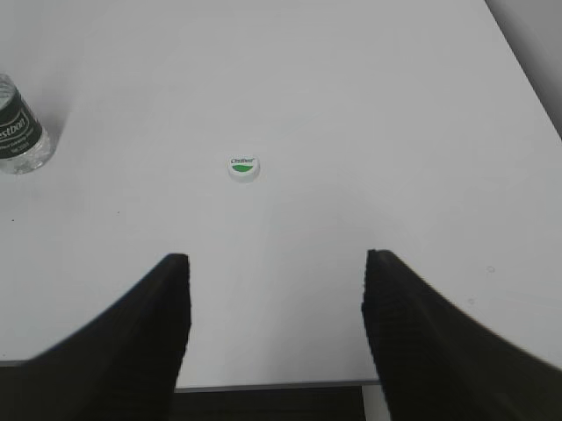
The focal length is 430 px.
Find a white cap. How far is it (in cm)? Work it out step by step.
Position in the image: (242, 166)
Edge pixels: (228, 168), (259, 168)
Span in pixels = 259 - 228 = 31 px
Actual span ≈ 3.1 cm
Distance from the camera = focal length × actual span / span in pixels = 430 × 3.1 / 31 = 43.0 cm
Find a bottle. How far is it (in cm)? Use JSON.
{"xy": [26, 144], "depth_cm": 43.6}
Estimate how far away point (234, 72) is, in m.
0.534
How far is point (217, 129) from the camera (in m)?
0.478
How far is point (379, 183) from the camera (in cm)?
43.0
